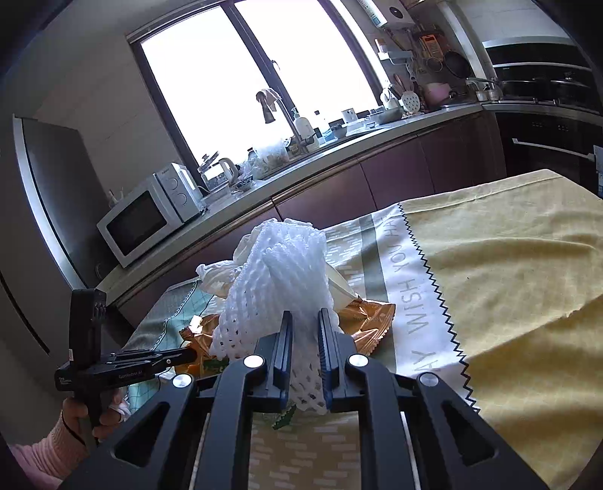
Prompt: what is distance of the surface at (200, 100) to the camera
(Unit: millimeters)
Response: 1045 mm

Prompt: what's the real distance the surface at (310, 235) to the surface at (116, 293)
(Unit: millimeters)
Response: 863 mm

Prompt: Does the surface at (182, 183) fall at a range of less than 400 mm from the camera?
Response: no

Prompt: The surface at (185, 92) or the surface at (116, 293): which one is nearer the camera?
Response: the surface at (116, 293)

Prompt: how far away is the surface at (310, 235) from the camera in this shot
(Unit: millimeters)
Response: 152 mm

